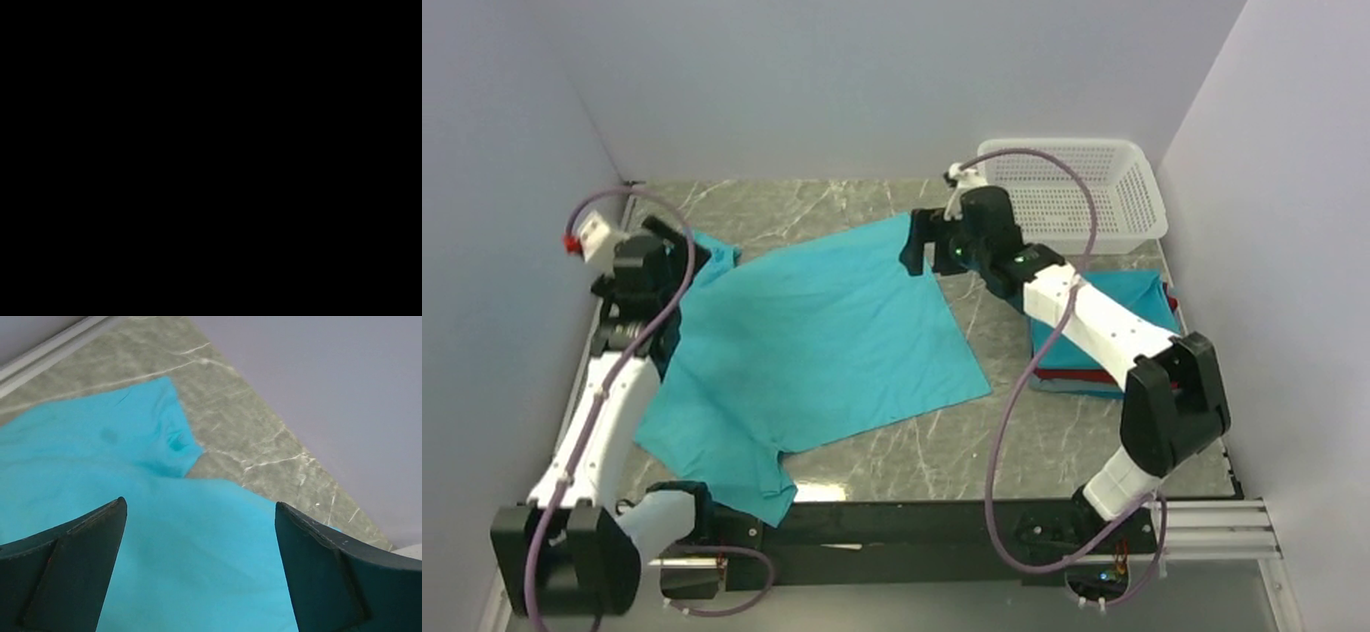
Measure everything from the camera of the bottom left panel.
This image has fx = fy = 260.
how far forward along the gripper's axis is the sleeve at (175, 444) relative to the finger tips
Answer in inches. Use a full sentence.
To be level with the sleeve at (175, 444), the gripper must still advance 8.5 in.
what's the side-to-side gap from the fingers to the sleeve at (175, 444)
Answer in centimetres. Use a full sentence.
In the left-right direction, the sleeve at (175, 444) is displaced from the claw by 5.2 cm left.
